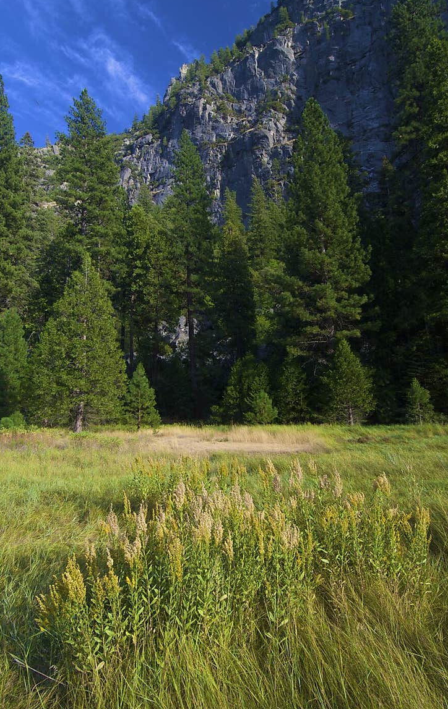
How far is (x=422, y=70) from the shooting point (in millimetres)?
20193

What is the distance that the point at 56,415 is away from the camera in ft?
52.8

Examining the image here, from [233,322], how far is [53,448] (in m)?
17.0

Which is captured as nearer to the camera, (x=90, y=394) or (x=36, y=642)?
(x=36, y=642)

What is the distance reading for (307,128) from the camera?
2045 centimetres

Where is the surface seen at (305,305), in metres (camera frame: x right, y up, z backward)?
(4.51, 2.74, -19.50)

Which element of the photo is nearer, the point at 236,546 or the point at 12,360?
the point at 236,546

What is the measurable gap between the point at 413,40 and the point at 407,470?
30145 millimetres

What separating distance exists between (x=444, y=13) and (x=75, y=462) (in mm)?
84589

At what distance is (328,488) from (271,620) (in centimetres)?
210

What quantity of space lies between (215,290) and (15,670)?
82.2ft

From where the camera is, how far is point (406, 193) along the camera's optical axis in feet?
71.0

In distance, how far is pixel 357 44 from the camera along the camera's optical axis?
72719 millimetres

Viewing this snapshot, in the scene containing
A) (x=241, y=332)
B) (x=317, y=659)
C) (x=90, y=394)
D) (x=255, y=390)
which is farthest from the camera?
(x=241, y=332)

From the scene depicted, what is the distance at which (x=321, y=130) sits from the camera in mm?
20563

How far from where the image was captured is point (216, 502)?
305 centimetres

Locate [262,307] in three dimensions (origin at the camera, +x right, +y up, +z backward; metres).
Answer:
(3.29, 4.11, -30.20)

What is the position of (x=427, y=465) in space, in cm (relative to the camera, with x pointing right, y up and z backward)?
(371, -203, -663)

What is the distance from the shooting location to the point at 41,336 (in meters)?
17.1

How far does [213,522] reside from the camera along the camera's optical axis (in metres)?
2.66

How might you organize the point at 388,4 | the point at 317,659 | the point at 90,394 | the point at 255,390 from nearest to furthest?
the point at 317,659 → the point at 90,394 → the point at 255,390 → the point at 388,4

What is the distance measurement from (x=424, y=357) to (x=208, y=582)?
693 inches

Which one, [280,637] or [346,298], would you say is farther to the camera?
[346,298]
